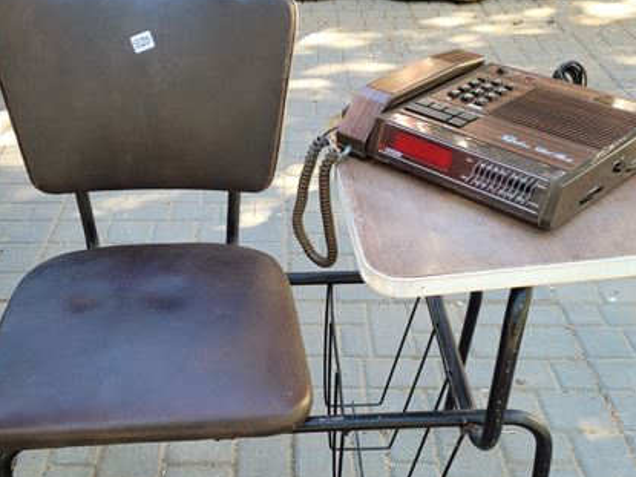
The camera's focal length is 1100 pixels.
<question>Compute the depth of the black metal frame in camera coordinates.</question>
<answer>46.8 inches</answer>
